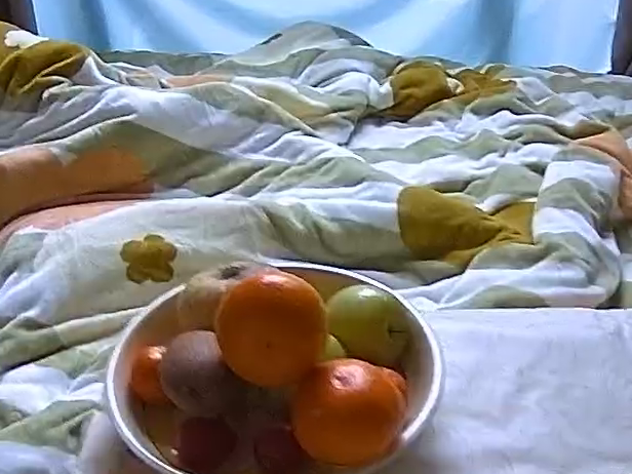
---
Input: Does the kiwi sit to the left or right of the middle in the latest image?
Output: Left
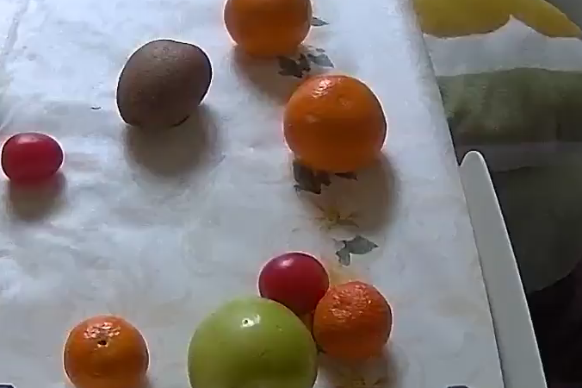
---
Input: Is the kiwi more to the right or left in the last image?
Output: Left
